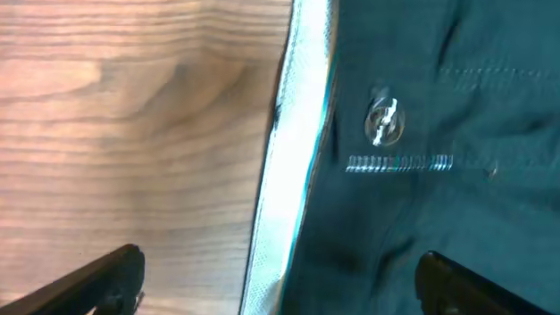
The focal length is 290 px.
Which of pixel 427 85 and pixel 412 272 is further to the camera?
pixel 412 272

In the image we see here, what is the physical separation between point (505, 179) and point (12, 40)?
0.783 feet

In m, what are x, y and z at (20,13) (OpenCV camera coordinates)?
(-0.113, -0.063, 0.127)

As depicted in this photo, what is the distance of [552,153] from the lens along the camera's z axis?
134 millimetres

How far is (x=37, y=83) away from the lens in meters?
0.134

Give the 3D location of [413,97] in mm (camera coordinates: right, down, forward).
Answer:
(62, -27, 132)

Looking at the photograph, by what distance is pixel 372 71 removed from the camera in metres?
0.129

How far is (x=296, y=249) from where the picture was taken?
15.1cm

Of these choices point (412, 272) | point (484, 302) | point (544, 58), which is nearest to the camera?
point (484, 302)

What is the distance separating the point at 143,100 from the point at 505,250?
7.75 inches

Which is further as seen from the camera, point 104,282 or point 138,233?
point 138,233

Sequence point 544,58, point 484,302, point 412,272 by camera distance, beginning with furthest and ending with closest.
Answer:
1. point 412,272
2. point 544,58
3. point 484,302

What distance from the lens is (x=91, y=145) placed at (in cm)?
14.0

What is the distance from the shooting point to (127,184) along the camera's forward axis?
0.473 feet

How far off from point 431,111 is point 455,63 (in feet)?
0.074

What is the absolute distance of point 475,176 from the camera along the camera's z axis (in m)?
0.140

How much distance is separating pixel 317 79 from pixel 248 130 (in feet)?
0.128

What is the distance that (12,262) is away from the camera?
0.157m

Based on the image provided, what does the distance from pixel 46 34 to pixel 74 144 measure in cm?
5.0

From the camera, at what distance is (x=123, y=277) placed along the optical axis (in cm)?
8.4

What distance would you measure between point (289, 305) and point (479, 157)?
124 millimetres

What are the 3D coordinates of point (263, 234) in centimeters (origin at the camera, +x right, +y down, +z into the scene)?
(-0.9, 3.9, 14.9)
